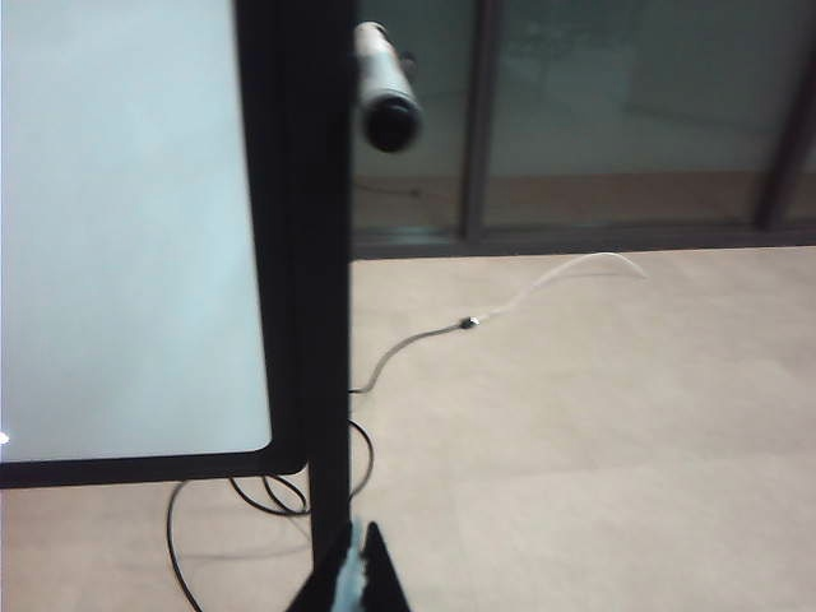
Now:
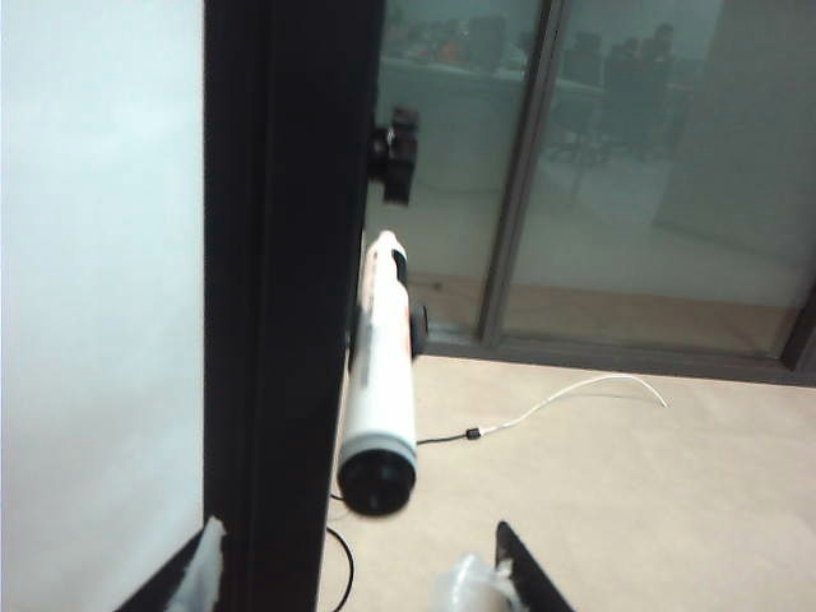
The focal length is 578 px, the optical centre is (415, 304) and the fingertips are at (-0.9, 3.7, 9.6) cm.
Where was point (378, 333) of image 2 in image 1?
[374, 58]
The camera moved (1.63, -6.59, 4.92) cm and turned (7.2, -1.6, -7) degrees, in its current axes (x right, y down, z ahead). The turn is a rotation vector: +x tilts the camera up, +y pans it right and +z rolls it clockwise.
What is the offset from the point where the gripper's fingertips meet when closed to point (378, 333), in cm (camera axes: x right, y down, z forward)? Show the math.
Same point in image 1: (374, 58)
Lens distortion: small
Without the rotation = (374, 58) rotated by (-7.2, 1.6, 7) degrees = (416, 138)
Shift in y = 138 - 333 = -195 px
Pixels from centre = 138 - 304 = -166 px
Depth = (focal length · move down - pixels from centre · move ahead) / shift = (578 · (-6.59) - (-166) · 4.92) / (-195) = (-3809.02 - (-816.72)) / (-195) = -2992.3 / (-195) = 15.3 cm
Right of the camera = (x - centre x) · depth / focal length = (378 - 415) · 15.3 / 578 = -1.0 cm
Down from the camera = (y - centre y) · depth / focal length = (333 - 304) · 15.3 / 578 = 0.8 cm
From the fingertips = (right, down, depth) - fingertips = (-1.0, 0.8, 15.3) - (-0.9, 3.7, 9.6) = (-0.1, -2.9, 5.7) cm
Is that point where the fingertips would close? no
